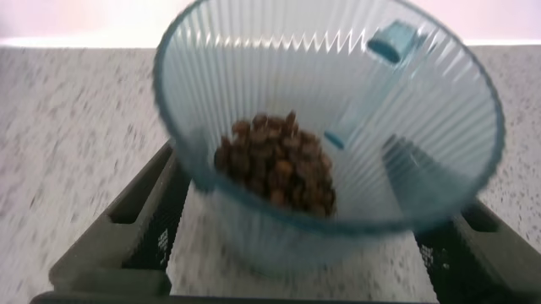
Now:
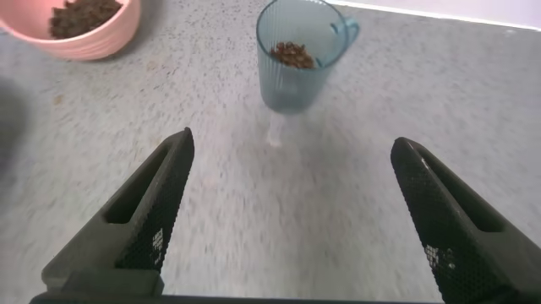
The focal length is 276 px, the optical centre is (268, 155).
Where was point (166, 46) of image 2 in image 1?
out of view
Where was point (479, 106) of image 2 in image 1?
out of view
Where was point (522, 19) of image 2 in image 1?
out of view
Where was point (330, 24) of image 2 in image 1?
[378, 50]
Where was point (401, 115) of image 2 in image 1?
[511, 219]
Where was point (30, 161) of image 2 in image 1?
out of view
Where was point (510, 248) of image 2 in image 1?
on the gripper
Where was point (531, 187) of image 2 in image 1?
out of view
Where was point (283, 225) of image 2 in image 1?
out of view
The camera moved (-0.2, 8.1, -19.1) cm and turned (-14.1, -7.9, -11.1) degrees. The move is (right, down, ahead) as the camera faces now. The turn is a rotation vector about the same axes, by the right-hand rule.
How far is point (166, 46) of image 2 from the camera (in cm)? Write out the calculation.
Same point in image 1: out of view, so can't triangulate
Depth by eye ≈ 35.7 cm
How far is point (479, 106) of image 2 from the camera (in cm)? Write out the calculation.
Same point in image 1: out of view, so can't triangulate
Depth by eye ≈ 35.5 cm
